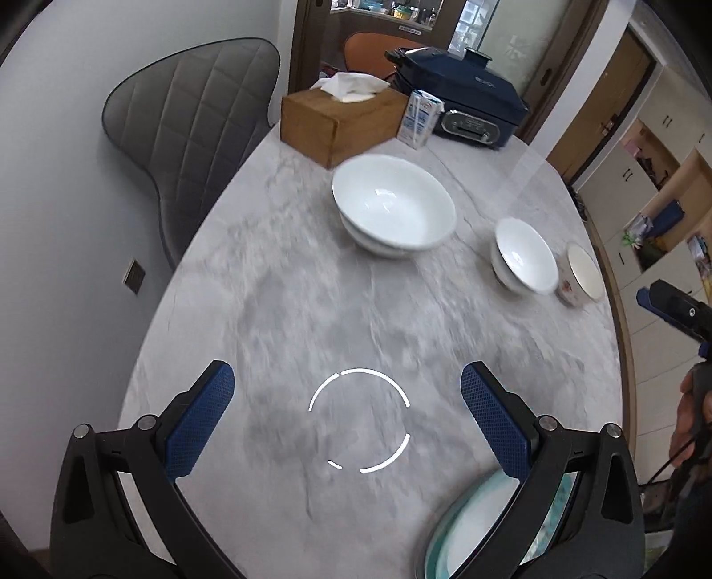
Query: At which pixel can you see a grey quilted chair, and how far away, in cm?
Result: [187, 129], 55 centimetres
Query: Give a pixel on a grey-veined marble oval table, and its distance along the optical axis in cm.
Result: [312, 285], 35 centimetres
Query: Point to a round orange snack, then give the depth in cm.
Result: not found
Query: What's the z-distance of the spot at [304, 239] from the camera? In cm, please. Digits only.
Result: 38
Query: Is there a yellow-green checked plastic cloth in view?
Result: no
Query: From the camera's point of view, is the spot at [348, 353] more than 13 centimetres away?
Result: yes
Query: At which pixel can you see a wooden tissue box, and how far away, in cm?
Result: [345, 120], 38 centimetres
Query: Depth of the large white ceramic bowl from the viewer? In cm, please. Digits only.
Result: 42
